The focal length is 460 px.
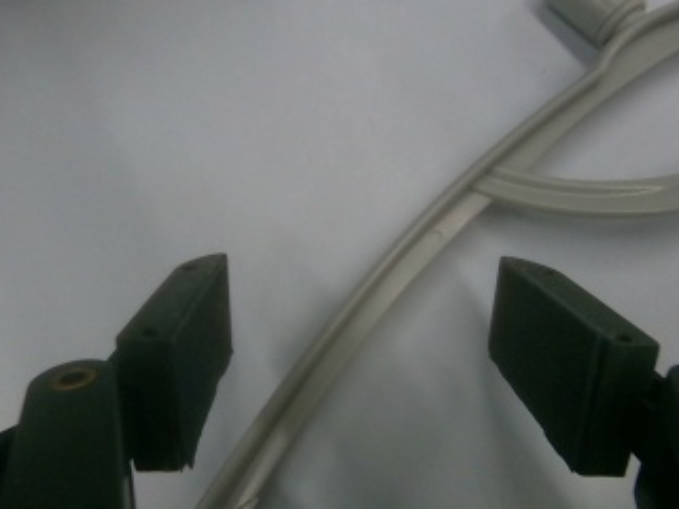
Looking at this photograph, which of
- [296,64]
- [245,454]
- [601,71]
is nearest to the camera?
[245,454]

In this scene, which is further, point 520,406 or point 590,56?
point 590,56

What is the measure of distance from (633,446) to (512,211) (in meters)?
0.072

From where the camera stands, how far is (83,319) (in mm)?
129

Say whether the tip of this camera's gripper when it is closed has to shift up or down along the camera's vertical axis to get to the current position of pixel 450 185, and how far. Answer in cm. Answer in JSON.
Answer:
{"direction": "up", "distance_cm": 2.4}

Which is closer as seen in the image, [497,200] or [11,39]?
[497,200]

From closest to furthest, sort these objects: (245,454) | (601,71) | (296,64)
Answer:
(245,454), (601,71), (296,64)

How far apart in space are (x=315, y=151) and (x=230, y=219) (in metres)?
0.033

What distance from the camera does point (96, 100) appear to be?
15.2cm

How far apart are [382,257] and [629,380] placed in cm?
6.1

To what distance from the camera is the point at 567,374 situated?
0.073 m

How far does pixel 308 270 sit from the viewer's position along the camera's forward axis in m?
0.128

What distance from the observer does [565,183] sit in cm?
12.2

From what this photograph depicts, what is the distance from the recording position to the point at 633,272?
4.76 inches

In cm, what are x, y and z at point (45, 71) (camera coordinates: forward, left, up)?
(15.7, 10.4, 6.5)

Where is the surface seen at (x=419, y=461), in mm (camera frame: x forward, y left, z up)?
(111, -19, -50)

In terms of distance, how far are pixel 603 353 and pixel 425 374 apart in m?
0.056

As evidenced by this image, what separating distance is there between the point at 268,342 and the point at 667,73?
138 millimetres

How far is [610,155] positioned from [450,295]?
6.0 centimetres

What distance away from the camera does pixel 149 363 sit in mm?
64

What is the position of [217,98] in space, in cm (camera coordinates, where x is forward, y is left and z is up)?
(14.8, 4.0, 5.1)

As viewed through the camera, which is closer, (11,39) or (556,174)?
(556,174)

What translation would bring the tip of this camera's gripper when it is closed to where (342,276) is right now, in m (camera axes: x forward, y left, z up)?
(0.014, 0.003, 0.000)

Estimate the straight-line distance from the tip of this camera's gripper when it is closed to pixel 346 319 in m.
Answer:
0.010

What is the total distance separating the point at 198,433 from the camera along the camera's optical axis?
0.244ft

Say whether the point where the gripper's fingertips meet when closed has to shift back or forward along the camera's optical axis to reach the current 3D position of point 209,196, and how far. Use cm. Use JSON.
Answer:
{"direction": "forward", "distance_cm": 2.5}

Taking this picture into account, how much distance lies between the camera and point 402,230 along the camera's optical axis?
129mm
